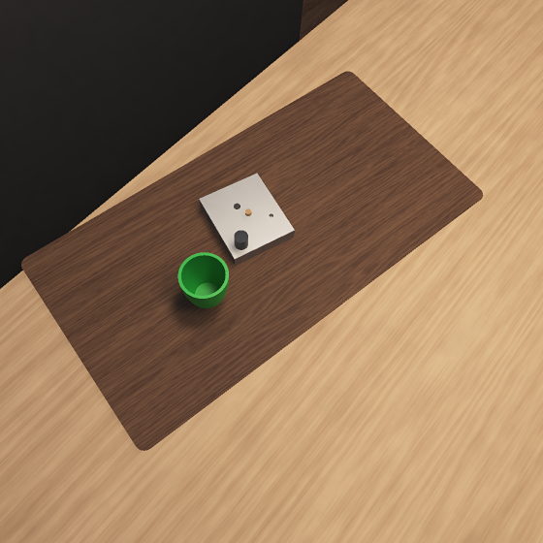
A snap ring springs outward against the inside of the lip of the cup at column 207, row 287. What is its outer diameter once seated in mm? 59 mm.
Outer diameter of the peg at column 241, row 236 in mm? 21 mm.
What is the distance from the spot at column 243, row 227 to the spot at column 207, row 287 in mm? 106 mm.
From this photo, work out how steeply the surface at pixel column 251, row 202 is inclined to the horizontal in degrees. 0°.
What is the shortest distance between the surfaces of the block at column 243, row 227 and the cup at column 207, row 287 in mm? 33 mm.
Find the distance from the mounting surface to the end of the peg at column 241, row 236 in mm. 23 mm.
